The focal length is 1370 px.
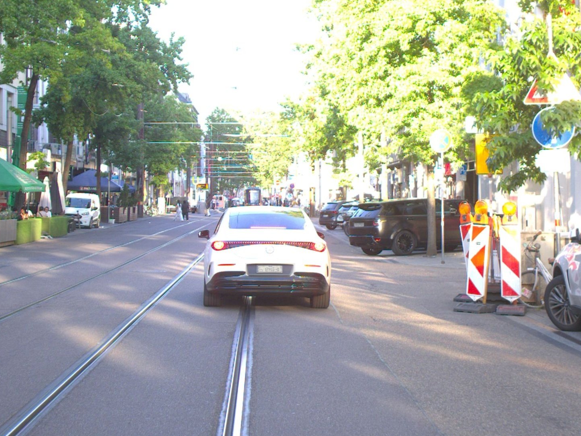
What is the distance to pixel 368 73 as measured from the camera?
4100cm

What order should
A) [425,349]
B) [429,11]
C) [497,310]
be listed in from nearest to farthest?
[425,349]
[497,310]
[429,11]

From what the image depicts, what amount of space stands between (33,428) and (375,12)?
33.8 m

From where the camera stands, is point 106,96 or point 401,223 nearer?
point 401,223

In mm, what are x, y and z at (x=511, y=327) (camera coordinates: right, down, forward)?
(2835, 1400, 17693)

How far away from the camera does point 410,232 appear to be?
41.8 meters

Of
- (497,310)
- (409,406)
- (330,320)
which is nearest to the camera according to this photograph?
(409,406)

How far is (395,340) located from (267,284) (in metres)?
3.38

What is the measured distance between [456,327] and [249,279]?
9.63 ft

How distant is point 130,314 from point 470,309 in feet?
16.9

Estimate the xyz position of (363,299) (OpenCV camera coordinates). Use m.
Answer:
(1.17, 1.29, 22.01)

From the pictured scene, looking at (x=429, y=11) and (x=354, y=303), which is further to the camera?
(x=429, y=11)

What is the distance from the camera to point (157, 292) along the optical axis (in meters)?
22.8

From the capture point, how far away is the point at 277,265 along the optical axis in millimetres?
18652

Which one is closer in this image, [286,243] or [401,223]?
[286,243]

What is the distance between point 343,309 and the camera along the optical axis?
1975cm

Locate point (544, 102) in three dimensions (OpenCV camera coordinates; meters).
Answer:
(3.62, -1.62, 19.65)

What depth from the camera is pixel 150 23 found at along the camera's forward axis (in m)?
71.2

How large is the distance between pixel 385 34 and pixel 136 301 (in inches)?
877

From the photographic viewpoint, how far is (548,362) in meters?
13.9

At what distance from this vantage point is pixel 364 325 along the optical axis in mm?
17465

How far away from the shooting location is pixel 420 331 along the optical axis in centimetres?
1674

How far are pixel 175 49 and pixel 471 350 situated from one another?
189ft
